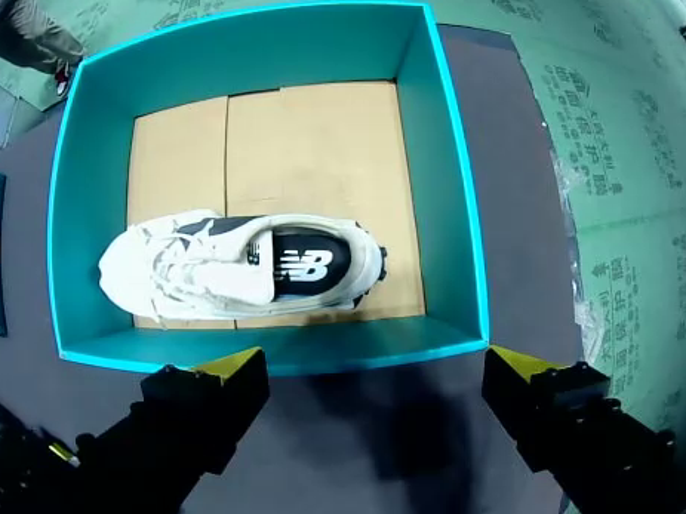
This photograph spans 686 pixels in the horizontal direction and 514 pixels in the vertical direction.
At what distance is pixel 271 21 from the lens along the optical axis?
22.4 centimetres

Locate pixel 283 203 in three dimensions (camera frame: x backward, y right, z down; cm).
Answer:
(-33.7, -6.5, -5.8)

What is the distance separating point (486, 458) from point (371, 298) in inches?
11.14

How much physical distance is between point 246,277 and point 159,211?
7.29 inches

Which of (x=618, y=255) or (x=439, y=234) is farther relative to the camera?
(x=618, y=255)

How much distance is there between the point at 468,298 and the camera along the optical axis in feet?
0.722

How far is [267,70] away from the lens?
29.9 centimetres

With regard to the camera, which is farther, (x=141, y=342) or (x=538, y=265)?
(x=538, y=265)

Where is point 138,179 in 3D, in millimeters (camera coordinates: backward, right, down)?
(-329, -262, -92)

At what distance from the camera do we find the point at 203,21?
20.5cm

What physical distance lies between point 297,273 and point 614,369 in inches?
69.63

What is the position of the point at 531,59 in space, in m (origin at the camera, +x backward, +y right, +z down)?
(-1.191, 0.966, -1.037)

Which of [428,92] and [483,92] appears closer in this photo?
[428,92]

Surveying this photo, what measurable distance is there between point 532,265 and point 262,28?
1.343 ft

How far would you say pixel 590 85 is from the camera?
3.939 ft

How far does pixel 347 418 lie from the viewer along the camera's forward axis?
33.1 cm

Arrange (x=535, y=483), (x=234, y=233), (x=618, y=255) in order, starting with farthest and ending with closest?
(x=618, y=255), (x=535, y=483), (x=234, y=233)

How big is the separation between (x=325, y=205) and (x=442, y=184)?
136mm

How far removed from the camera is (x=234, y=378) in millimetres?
89

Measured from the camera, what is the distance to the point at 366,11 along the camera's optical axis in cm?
22.0

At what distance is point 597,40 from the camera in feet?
4.054

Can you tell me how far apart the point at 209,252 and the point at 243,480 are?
0.309m

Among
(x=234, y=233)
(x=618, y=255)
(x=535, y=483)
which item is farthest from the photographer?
(x=618, y=255)
